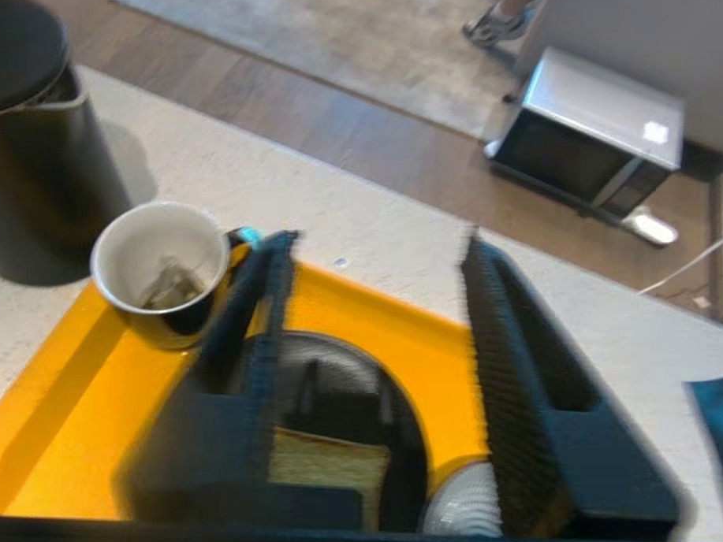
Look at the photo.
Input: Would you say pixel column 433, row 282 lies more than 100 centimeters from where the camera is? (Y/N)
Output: N
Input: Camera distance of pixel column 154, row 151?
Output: 51.7 centimeters
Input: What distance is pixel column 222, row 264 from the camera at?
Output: 35.2 centimeters
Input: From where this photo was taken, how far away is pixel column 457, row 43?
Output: 215.2 centimeters
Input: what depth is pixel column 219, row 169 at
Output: 52.3 centimeters
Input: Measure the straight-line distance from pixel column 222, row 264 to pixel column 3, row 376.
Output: 20.2 centimeters
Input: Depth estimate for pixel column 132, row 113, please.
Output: 53.4 centimeters
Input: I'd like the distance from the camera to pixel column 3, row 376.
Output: 37.8 centimeters
